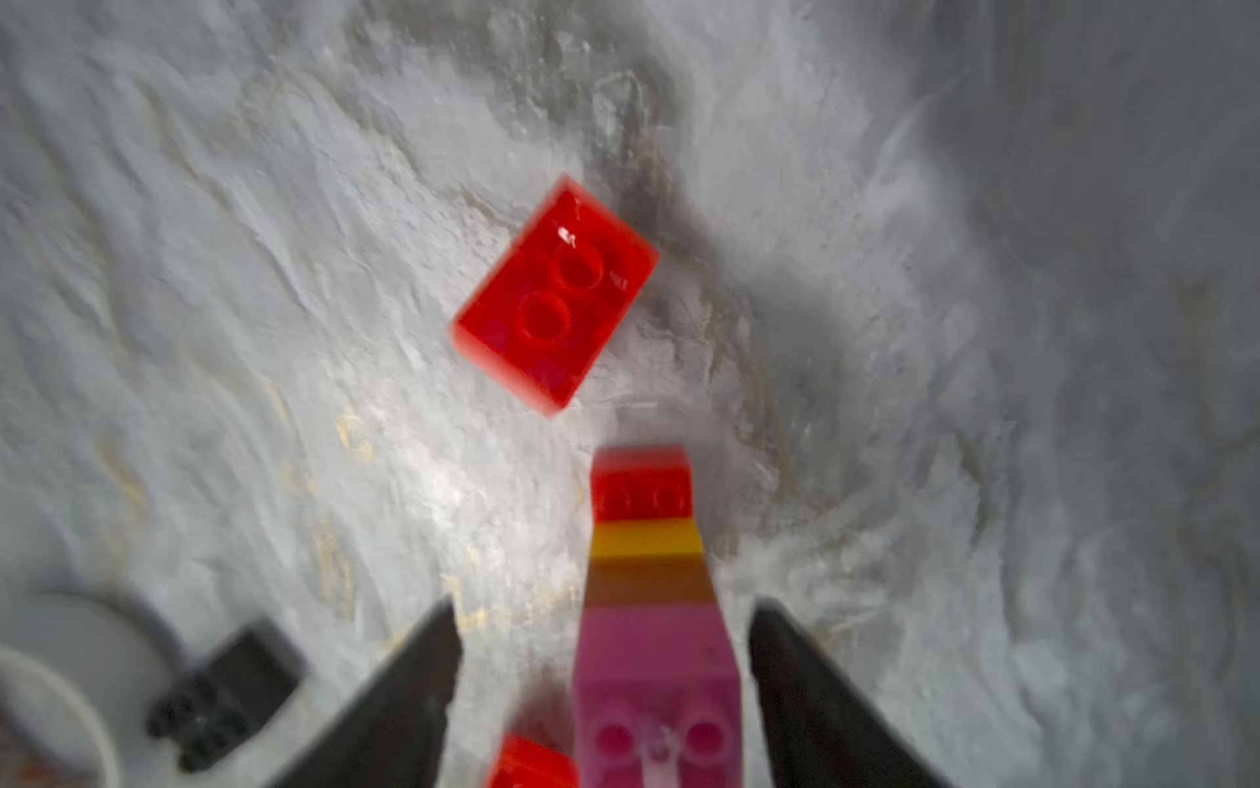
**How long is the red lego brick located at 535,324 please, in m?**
Approx. 0.052 m

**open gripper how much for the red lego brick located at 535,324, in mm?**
Approx. 34 mm

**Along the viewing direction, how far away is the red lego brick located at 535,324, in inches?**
Approx. 4.5 in

